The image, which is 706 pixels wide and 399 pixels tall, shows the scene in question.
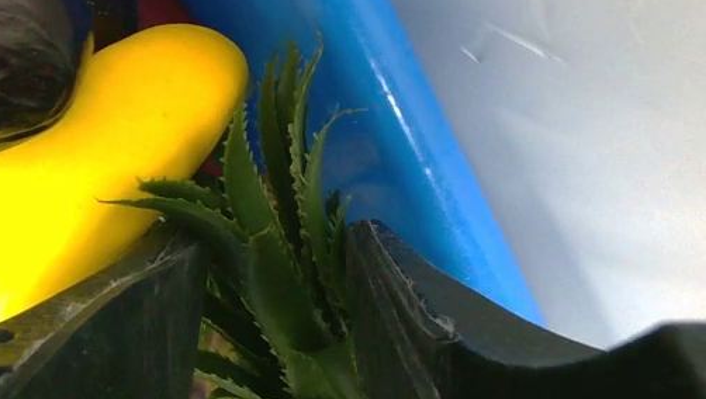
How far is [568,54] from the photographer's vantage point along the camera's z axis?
0.461 ft

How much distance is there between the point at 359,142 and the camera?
0.15m

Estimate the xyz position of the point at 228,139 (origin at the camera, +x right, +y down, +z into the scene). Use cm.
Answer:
(-2.7, -1.3, 12.8)

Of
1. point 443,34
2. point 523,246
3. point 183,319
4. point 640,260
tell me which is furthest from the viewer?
point 523,246

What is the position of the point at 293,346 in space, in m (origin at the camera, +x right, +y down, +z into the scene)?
(-0.014, 0.032, 0.136)

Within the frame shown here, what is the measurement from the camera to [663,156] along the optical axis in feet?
0.47

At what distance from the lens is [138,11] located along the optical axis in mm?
153

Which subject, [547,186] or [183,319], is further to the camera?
[547,186]

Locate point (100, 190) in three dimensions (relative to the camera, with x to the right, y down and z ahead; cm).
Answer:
(-4.9, -0.2, 11.3)

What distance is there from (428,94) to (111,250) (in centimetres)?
7.8

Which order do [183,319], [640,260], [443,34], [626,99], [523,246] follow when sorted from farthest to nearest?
[523,246]
[640,260]
[443,34]
[626,99]
[183,319]

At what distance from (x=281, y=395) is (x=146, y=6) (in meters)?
0.11

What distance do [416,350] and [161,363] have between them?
41 mm

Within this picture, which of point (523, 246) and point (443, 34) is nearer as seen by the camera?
point (443, 34)

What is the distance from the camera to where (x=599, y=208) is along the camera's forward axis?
0.18 metres

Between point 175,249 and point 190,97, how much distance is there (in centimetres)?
3.4

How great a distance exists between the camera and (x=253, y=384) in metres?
0.15

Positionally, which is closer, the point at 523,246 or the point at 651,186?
the point at 651,186

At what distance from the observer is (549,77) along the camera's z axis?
15.1 cm

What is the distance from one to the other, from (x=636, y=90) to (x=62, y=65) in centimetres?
11.6

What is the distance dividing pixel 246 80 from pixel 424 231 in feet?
0.19

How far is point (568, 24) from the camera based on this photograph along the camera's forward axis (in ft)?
0.44

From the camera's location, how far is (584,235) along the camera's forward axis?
19.6 centimetres
